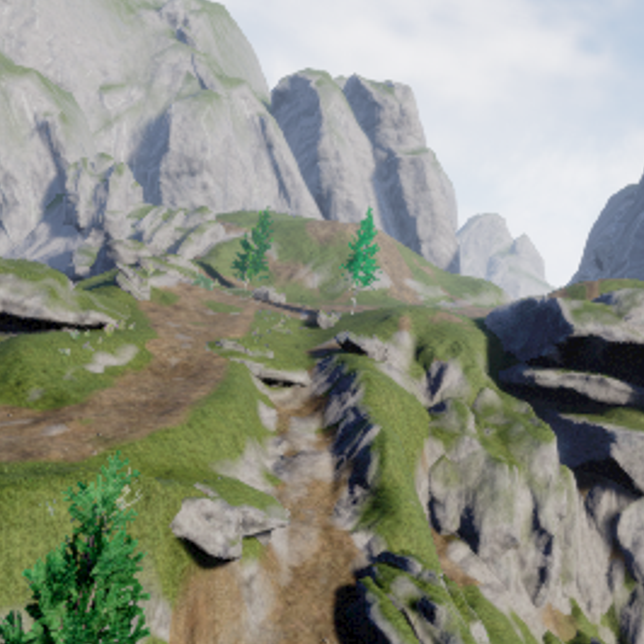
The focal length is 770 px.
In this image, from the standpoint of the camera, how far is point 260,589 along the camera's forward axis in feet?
121

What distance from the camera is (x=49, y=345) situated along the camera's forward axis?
52.9 meters

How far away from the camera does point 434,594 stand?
120 feet

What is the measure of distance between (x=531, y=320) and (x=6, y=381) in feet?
145

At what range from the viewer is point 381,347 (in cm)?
6448

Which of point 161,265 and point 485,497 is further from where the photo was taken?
point 161,265

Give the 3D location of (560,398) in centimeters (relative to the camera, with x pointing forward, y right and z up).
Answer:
(6734, 2169, -709)

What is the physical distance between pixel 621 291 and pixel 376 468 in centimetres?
3425

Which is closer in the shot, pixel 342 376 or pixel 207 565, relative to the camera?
pixel 207 565

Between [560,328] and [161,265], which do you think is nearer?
[560,328]

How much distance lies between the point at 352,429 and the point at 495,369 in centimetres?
2255

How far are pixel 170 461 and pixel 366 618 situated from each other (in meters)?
13.4

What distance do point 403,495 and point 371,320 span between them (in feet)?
96.8

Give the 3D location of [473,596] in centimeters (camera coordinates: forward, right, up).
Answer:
(4853, 1000, -1819)

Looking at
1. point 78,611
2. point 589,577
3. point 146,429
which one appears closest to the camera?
point 78,611

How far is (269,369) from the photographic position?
5957 cm

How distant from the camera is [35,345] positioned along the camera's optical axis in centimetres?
5239

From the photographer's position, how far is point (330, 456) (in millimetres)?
50605

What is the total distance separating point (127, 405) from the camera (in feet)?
156

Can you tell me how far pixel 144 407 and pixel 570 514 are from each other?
112ft

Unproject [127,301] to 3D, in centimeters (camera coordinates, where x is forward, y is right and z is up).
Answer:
(6967, -1610, 129)

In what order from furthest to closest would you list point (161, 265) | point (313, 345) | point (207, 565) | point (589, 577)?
point (161, 265), point (313, 345), point (589, 577), point (207, 565)

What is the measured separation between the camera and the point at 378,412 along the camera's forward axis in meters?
54.7
